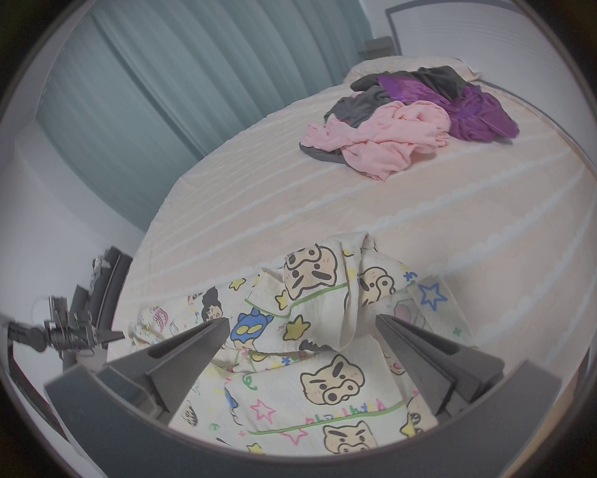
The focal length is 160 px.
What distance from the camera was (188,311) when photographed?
0.23m

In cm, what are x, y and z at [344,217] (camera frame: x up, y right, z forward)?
(3.0, 6.3, 21.2)

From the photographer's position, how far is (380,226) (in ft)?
0.60

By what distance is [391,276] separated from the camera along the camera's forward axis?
0.13 m

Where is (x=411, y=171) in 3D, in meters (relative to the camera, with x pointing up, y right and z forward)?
(0.103, 0.171, 0.203)

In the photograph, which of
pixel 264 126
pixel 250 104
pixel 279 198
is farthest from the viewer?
pixel 250 104

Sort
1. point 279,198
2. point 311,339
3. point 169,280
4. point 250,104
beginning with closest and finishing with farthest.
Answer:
point 311,339, point 279,198, point 169,280, point 250,104

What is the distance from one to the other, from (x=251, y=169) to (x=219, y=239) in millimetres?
247

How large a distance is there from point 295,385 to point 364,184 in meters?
0.26

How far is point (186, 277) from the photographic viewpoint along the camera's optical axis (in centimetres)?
30.6

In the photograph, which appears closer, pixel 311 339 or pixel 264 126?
pixel 311 339

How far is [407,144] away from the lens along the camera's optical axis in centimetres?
17.8

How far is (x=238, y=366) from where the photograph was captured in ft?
0.46

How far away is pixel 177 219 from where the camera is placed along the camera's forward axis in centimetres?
54.8

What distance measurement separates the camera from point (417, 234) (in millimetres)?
156

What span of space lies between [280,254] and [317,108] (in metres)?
0.67

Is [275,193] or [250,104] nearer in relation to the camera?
[275,193]

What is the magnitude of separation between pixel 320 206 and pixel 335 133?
0.525ft

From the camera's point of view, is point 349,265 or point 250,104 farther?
point 250,104

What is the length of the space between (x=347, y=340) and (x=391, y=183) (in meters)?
0.21

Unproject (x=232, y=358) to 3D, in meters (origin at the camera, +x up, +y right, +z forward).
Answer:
(-0.140, -0.077, 0.157)

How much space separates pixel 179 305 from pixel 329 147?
0.41m

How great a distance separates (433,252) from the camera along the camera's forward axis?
138 mm
